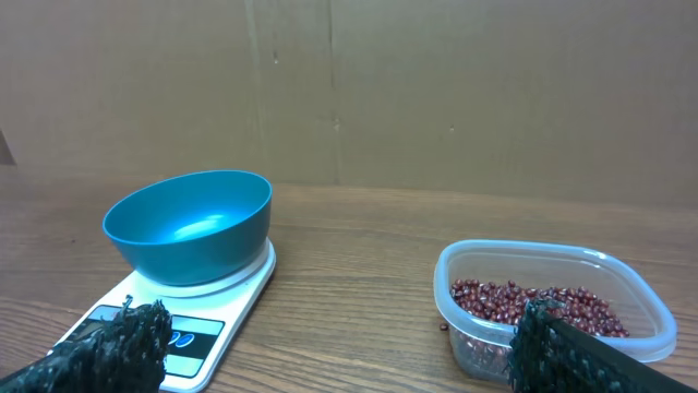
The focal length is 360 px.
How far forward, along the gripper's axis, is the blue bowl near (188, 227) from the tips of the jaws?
0.307 metres.
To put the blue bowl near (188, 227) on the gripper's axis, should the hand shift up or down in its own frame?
Down.
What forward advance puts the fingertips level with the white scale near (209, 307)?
0.192 metres.
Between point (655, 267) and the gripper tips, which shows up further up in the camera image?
Point (655, 267).
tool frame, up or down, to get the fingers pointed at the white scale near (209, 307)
Down.
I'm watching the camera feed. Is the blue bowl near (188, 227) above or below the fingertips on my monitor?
Above.
